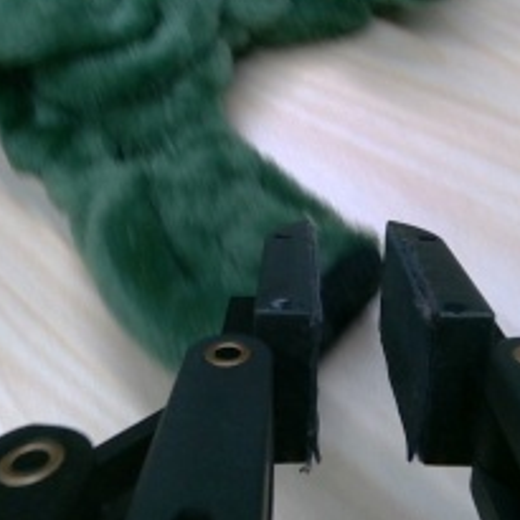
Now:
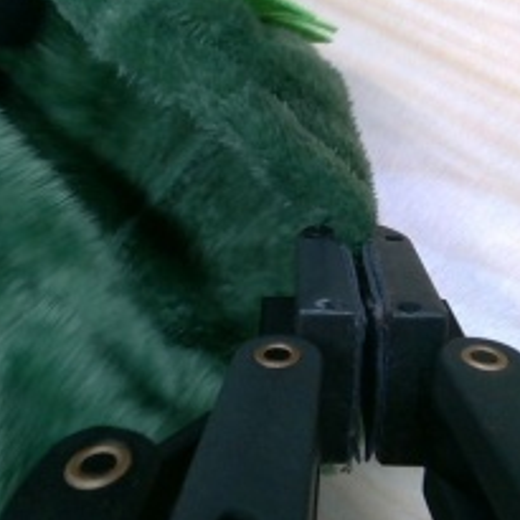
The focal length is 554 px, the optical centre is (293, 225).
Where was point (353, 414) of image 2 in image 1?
on the gripper
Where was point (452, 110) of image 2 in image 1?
out of view
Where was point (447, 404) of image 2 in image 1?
on the gripper
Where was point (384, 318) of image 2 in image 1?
on the gripper
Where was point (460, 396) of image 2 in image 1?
on the gripper
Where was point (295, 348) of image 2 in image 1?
on the gripper
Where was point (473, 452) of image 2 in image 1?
on the gripper
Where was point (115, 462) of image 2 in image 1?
on the gripper
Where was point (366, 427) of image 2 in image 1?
on the gripper
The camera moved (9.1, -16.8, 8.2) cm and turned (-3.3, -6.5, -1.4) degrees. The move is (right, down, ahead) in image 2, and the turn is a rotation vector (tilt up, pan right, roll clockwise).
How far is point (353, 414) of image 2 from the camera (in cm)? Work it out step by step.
Same point in image 1: it moves with the camera, so can't triangulate
Depth: about 7.6 cm
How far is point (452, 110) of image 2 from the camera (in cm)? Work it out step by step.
Same point in image 1: out of view, so can't triangulate
Depth: about 16.5 cm
